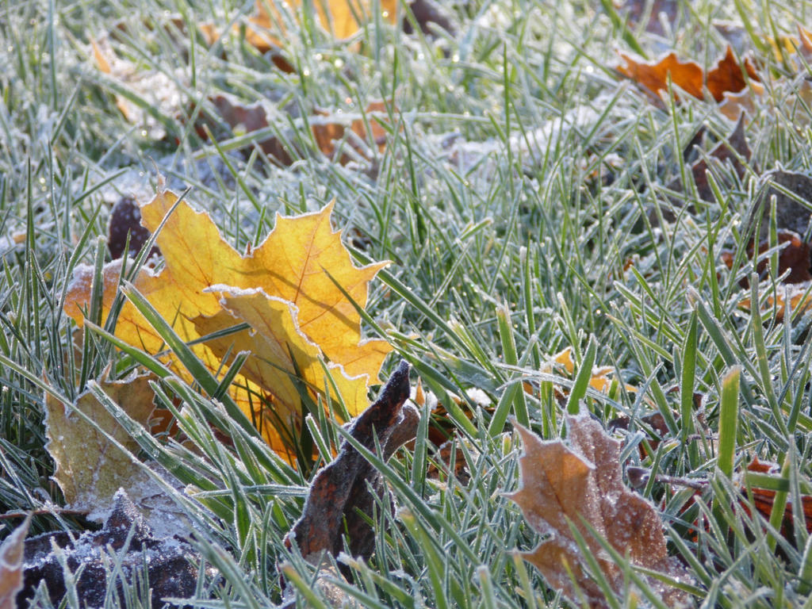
The dark brown leaf fragment seen at (356, 476) — depth?
Answer: Maybe 0.419 m.
I need the actual distance from the fallen leaf on grass seen at (270, 285) to the orange leaf seen at (688, 74), not the on-screen one.
Answer: I get 0.364 m.
Report the depth value at the orange leaf seen at (688, 74).
Answer: About 0.736 m from the camera.
depth from camera for the fallen leaf on grass seen at (270, 285)
Answer: Estimated at 0.473 m.
Which is farther from the spot the photo was taken from, the spot at (224, 123) or the spot at (625, 515)?
Answer: I'd go with the spot at (224, 123).
Compared to the spot at (502, 470), how much farther from the lens is the spot at (252, 35)?
Answer: By about 0.524 m.
Measure the straight-line distance from the spot at (625, 515) to the dark brown leaf fragment seen at (356, 476).
Answer: My estimate is 0.089 m.
